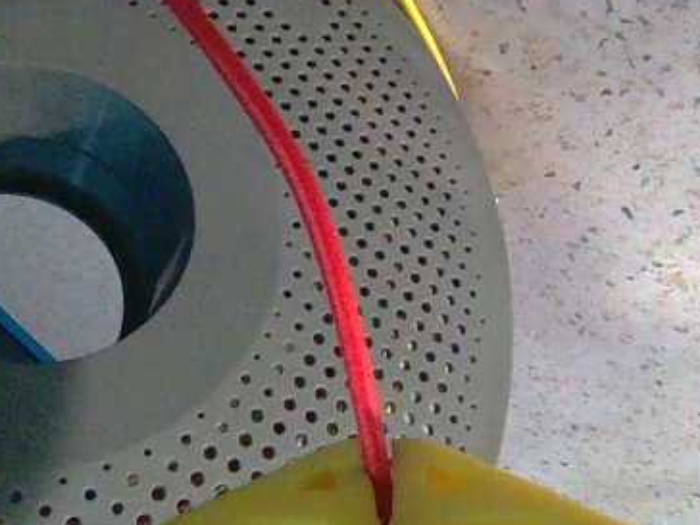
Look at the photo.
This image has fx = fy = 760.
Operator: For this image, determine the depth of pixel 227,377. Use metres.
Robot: 0.133 metres.
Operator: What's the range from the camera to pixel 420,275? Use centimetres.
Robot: 15.6 centimetres.
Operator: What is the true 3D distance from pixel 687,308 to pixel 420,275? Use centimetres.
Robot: 9.1 centimetres.
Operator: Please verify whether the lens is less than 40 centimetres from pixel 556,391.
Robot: Yep.
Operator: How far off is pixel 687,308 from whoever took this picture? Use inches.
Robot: 8.0 inches.
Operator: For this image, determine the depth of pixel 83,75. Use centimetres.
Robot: 14.1 centimetres.
